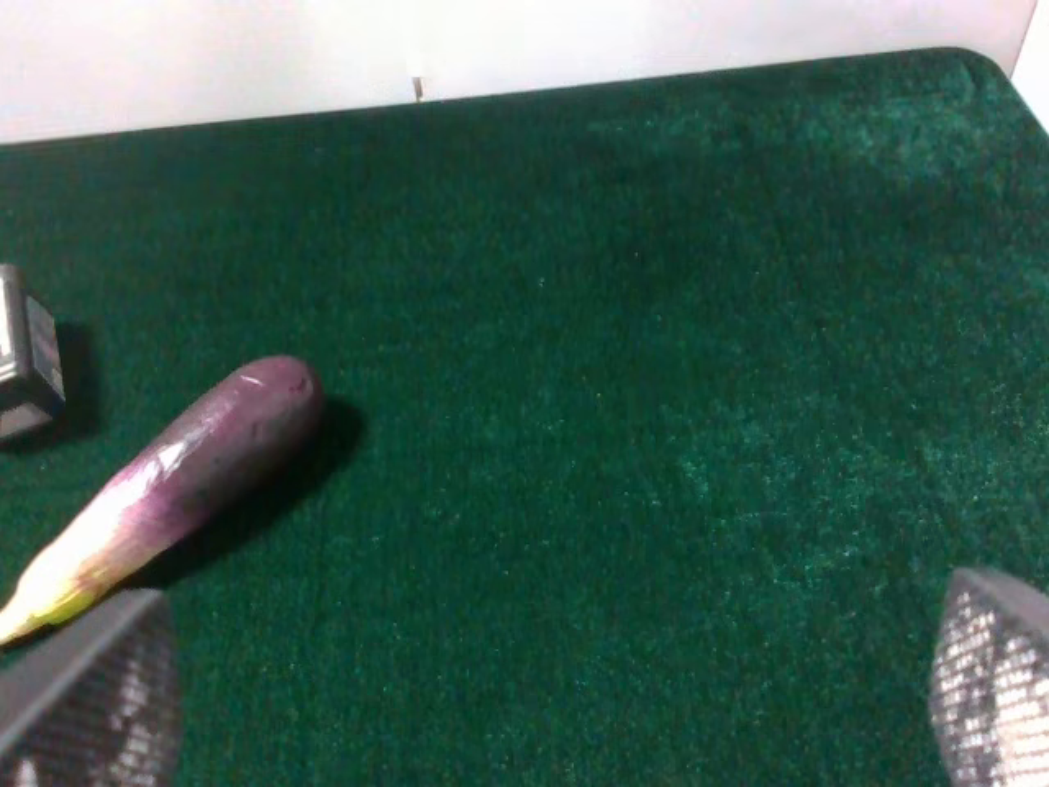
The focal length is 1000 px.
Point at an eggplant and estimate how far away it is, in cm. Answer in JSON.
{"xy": [241, 430], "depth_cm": 43.9}
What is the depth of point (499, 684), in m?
0.40
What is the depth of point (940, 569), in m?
0.42
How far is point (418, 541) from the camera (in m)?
0.44
